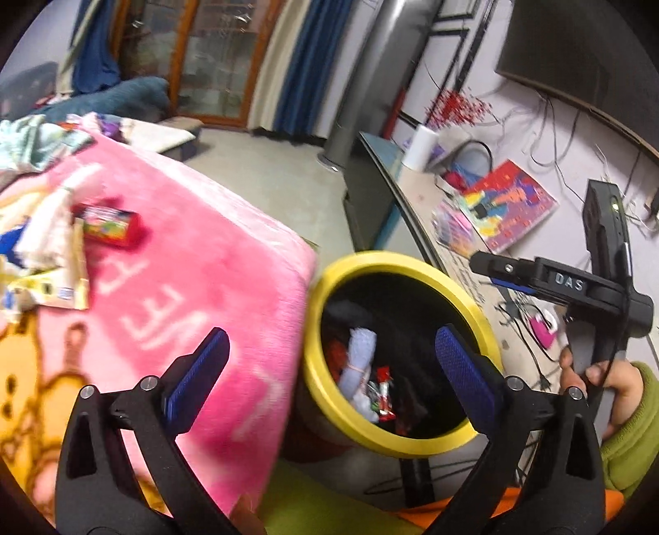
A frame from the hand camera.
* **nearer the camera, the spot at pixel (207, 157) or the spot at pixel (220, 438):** spot at pixel (220, 438)
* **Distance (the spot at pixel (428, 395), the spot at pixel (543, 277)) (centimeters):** 34.2
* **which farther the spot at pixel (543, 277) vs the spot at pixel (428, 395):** spot at pixel (428, 395)
